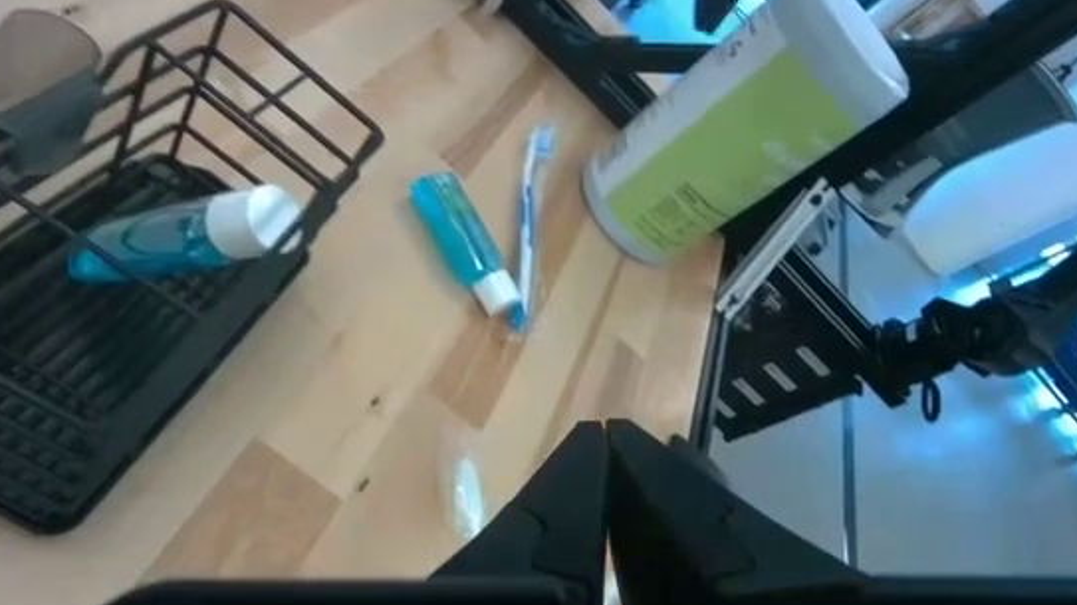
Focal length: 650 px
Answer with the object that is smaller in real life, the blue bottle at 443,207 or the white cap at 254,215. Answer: the white cap
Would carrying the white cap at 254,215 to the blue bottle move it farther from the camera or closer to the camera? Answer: farther
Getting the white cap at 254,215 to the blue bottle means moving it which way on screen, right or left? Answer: right
